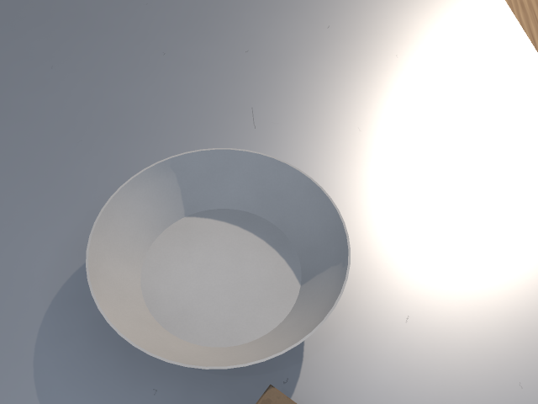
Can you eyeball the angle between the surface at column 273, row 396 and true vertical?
around 90 deg
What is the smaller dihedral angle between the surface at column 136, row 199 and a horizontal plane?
around 54 deg
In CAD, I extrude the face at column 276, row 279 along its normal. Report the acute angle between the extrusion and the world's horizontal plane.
around 90 deg
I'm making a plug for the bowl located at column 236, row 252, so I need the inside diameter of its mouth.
around 12 cm
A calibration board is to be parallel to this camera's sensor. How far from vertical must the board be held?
around 52 deg
